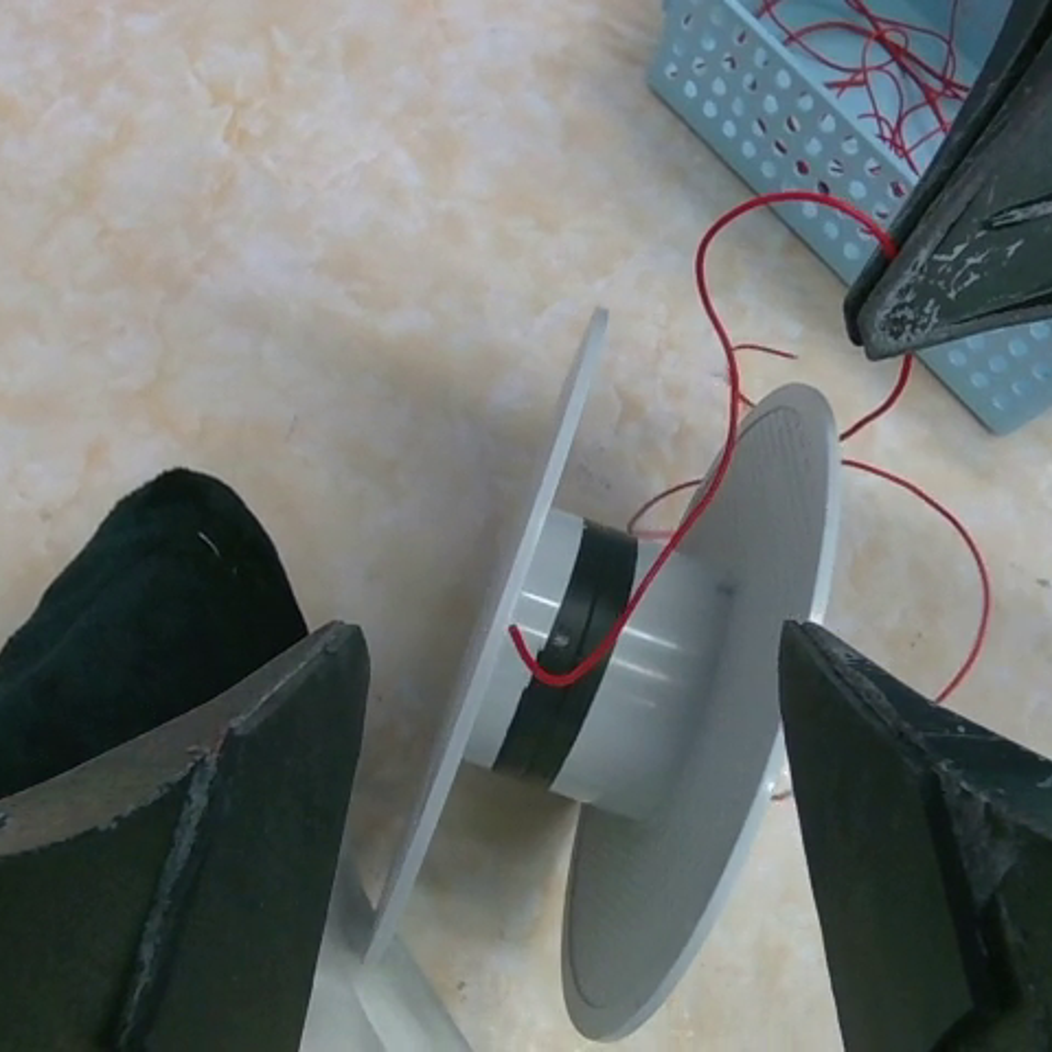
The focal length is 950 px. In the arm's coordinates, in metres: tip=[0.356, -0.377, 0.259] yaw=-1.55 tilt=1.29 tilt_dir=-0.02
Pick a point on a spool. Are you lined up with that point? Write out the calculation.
Spool: at (649, 744)
Going straight down, the gripper lands at: (503, 773)
Error right in the picture ≈ 0.037 m
Error up in the picture ≈ 0.006 m
Picture right, in the arm's axes = (cos(yaw), sin(yaw)) = (cos(-1.55), sin(-1.55)) = (0.021, -1.000)
Picture up, in the arm's axes = (-sin(yaw), cos(yaw)) = (1.000, 0.021)
Move = error right · picture right + error up · picture up = 0.037 · (0.021, -1.000) + 0.006 · (1.000, 0.021) = (0.007, -0.037) m
Goal = tip + move = (0.356, -0.377) + (0.007, -0.037) = (0.363, -0.414) m
Distance to move = √(0.007² + (-0.037)²) = 0.038 m
Lined up (within 0.02 m)? 0.038 ≥ 0.02, so no
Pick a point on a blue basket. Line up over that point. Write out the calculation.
Blue basket: at (739, 86)
Going straight down, the gripper lands at: (503, 773)
Error right in the picture ≈ 0.108 m
Error up in the picture ≈ 0.340 m
Picture right, in the arm's axes = (cos(yaw), sin(yaw)) = (cos(-1.55), sin(-1.55)) = (0.021, -1.000)
Picture up, in the arm's axes = (-sin(yaw), cos(yaw)) = (1.000, 0.021)
Move = error right · picture right + error up · picture up = 0.108 · (0.021, -1.000) + 0.340 · (1.000, 0.021) = (0.342, -0.101) m
Goal = tip + move = (0.356, -0.377) + (0.342, -0.101) = (0.698, -0.478) m
Distance to move = √(0.342² + (-0.101)²) = 0.357 m
Lined up before the move (within 0.02 m)? 0.357 ≥ 0.02, so no
